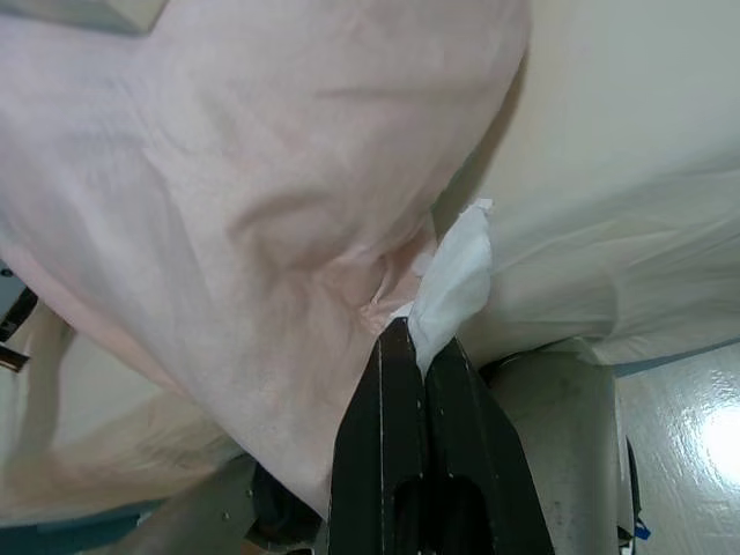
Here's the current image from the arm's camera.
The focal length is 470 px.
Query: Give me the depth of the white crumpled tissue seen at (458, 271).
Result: The white crumpled tissue seen at (458, 271) lies at roughly 0.085 metres from the camera.
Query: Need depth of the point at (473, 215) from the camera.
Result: The depth of the point at (473, 215) is 0.091 metres.
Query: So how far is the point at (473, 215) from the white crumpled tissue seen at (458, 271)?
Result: Measured in 3D, the distance from the point at (473, 215) to the white crumpled tissue seen at (458, 271) is 0.013 metres.
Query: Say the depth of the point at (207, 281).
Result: Along the camera's viewing axis, the point at (207, 281) is 0.133 metres out.
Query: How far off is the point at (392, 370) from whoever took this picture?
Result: The point at (392, 370) has a depth from the camera of 0.078 metres.
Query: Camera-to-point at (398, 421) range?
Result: The point at (398, 421) appears at a camera distance of 0.070 metres.
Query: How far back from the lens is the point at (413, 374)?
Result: The point at (413, 374) is at a depth of 0.081 metres.
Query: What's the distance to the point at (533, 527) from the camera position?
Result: The point at (533, 527) appears at a camera distance of 0.062 metres.
